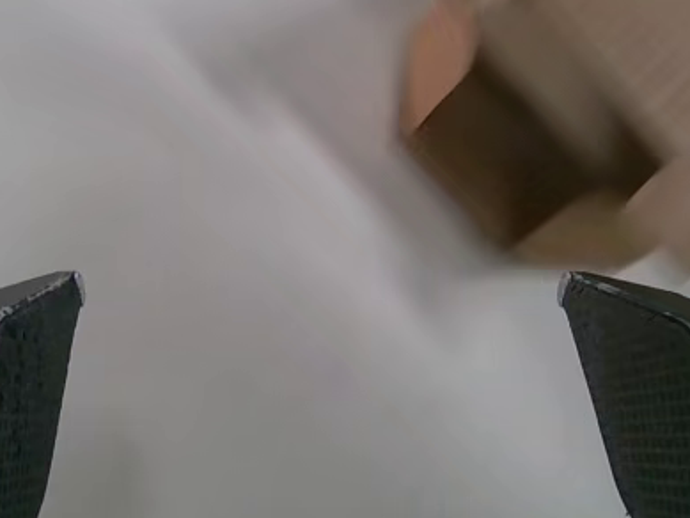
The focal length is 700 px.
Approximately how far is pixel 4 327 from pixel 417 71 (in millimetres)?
151

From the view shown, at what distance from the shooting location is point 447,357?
0.540 feet

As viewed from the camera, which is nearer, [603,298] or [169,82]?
[603,298]

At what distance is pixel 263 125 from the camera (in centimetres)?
17.4

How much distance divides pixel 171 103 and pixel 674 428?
0.125m

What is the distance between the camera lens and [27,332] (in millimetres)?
74

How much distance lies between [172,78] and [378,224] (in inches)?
2.44

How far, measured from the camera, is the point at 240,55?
179 millimetres

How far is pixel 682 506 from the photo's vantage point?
78 mm

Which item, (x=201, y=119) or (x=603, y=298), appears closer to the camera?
(x=603, y=298)

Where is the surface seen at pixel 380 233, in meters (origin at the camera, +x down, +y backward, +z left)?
(-0.006, -0.176, -0.008)

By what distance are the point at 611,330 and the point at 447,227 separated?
0.095 m

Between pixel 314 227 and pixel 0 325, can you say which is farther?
pixel 314 227

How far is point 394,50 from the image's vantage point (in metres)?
0.205

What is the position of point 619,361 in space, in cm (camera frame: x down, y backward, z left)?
(1.3, -9.2, -3.4)

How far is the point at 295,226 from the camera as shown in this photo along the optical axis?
0.164 m

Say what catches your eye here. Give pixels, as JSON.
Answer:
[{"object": "small cardboard box", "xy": [603, 61]}]

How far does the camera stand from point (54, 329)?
0.266 ft
